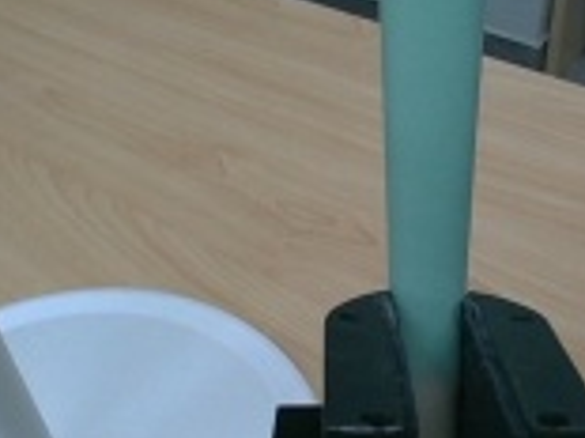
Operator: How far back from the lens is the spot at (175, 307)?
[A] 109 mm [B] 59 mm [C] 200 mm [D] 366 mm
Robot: D
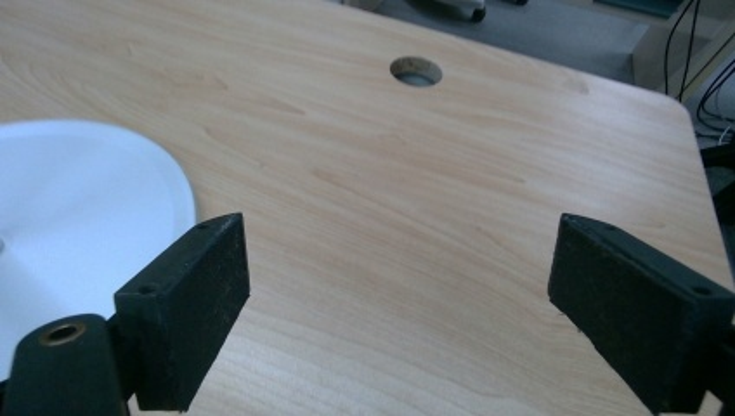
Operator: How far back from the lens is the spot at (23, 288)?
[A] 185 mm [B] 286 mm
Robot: A
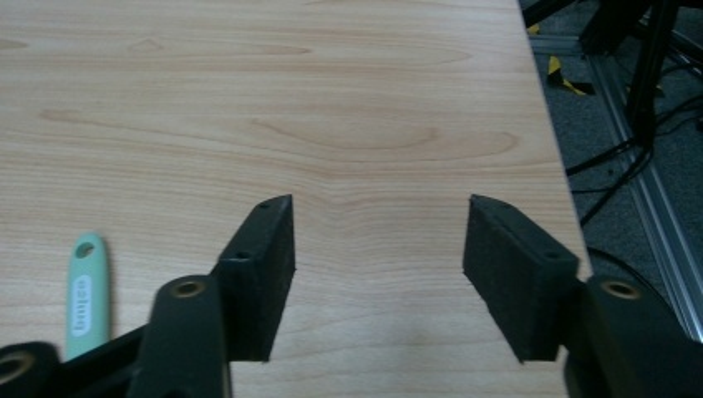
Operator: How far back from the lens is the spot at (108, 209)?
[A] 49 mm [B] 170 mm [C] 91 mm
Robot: B
